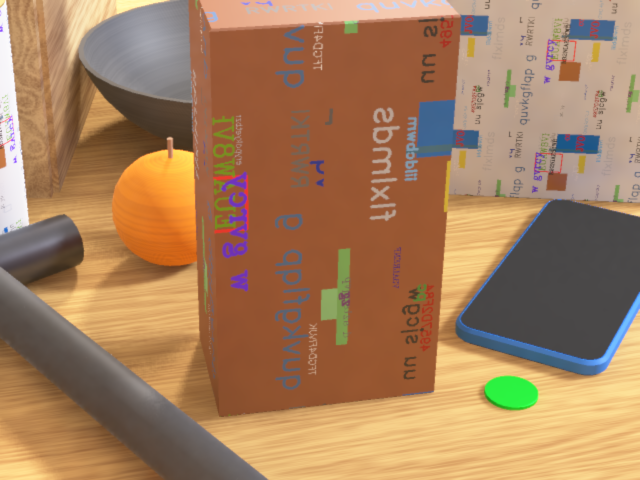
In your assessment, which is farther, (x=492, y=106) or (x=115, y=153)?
(x=115, y=153)

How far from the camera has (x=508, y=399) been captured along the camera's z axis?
558mm

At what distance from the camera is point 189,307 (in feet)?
2.04

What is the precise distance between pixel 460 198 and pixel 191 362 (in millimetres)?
212

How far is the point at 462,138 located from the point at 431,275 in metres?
0.19

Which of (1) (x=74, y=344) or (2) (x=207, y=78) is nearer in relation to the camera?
(2) (x=207, y=78)

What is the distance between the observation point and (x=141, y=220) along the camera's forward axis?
24.60 inches

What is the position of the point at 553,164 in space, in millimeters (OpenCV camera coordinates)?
(128, -41, 715)

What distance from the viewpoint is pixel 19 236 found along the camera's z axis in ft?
2.05

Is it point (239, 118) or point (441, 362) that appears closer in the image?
point (239, 118)

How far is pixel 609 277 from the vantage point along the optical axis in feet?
2.09

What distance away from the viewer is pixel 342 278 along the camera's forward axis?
0.53 meters

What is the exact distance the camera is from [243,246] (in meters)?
0.51

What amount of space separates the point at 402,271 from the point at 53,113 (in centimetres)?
25.9

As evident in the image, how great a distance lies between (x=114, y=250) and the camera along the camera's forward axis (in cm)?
66.8

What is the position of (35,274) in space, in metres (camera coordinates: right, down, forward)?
(-0.137, 0.017, 0.628)

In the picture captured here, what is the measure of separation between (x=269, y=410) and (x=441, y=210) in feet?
0.37
